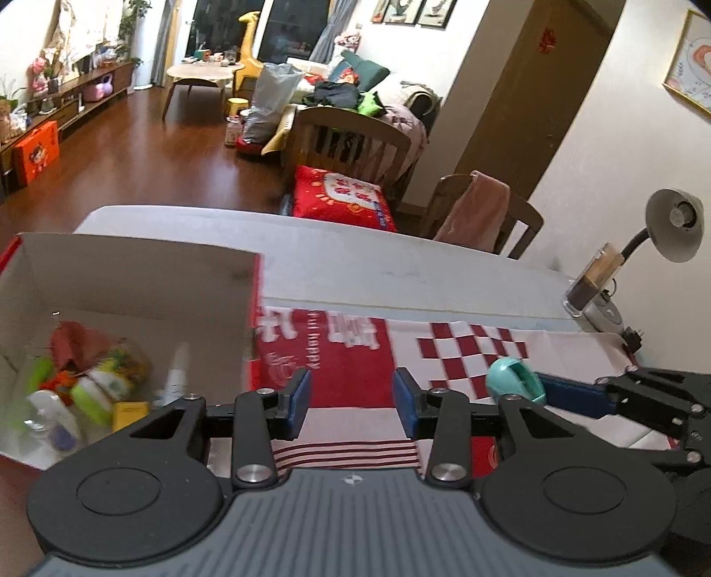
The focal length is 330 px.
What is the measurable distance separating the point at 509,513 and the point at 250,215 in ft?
1.763

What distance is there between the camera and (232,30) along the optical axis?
3141 mm

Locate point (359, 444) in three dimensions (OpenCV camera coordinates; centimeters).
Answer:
(0.7, 14.5, 30.6)

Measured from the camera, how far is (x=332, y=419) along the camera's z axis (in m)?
0.318

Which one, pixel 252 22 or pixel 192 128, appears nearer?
pixel 192 128

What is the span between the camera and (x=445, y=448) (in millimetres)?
70

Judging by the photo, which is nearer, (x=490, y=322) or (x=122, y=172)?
(x=490, y=322)

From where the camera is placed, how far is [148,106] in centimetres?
265.3

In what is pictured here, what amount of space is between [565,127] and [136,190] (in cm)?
312.3

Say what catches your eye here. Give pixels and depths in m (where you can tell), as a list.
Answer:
- glass bottle (591, 284)
- desk lamp (671, 227)
- red cardboard box (251, 311)
- red-and-white checked cloth (471, 351): 0.436 m
- white table (400, 266): 0.540 m

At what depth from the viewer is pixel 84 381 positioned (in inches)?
8.30

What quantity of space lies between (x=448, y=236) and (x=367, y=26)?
3922 mm

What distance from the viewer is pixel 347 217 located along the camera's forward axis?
101.5 cm

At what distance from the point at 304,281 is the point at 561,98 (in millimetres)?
2595

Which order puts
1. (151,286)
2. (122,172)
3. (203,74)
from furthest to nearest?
1. (203,74)
2. (122,172)
3. (151,286)

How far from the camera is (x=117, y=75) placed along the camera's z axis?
91.96 inches

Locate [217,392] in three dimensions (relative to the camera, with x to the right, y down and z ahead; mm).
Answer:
(-132, 94, 297)

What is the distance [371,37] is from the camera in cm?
308.1
